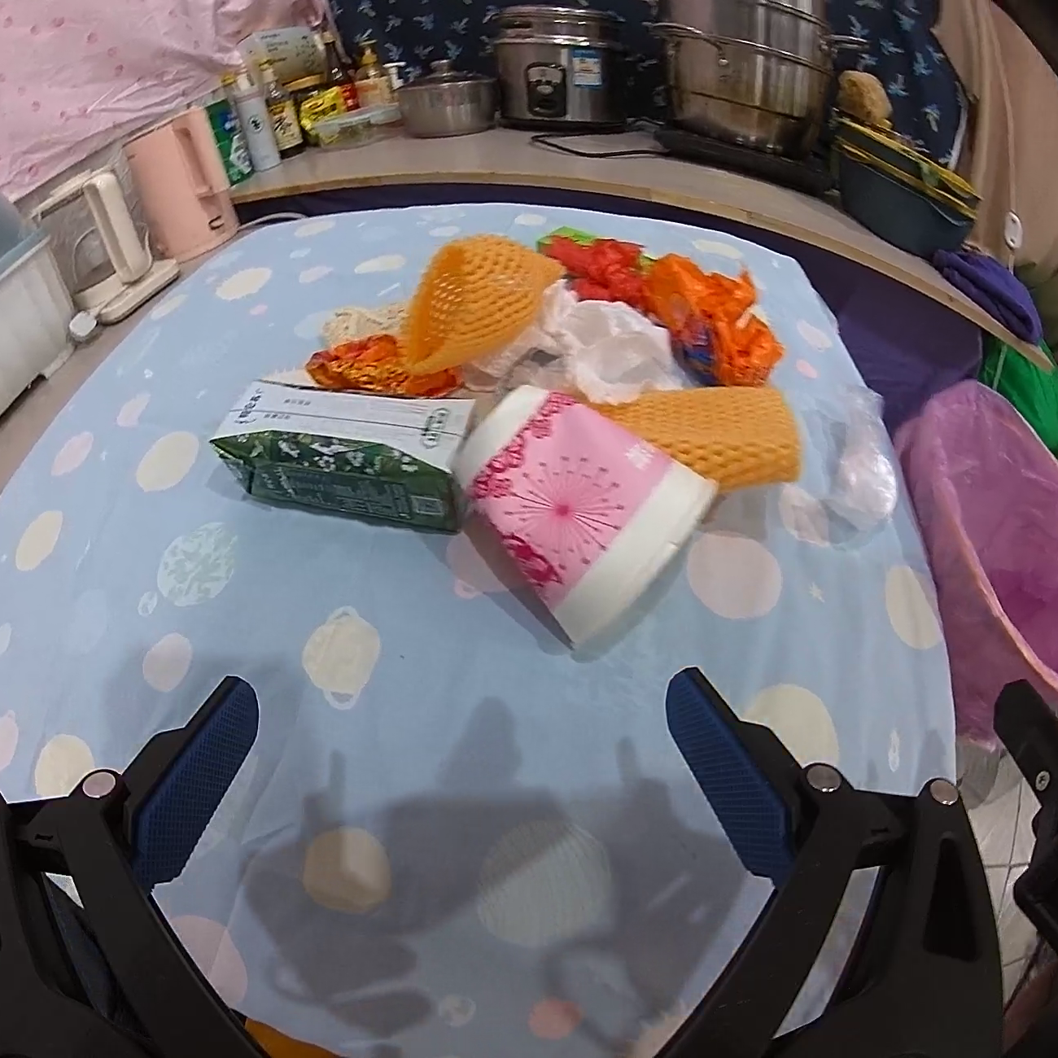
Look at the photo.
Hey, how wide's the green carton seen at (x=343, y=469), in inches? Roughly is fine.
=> 2 inches
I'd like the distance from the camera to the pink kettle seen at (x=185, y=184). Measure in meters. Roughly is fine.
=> 0.53 meters
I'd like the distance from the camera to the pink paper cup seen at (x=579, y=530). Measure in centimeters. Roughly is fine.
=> 17 centimeters
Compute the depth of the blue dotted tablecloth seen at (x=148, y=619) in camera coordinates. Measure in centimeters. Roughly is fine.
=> 22 centimeters
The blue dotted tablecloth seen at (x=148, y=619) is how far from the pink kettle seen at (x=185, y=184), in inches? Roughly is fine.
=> 27 inches
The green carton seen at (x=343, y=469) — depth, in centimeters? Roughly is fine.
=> 21 centimeters
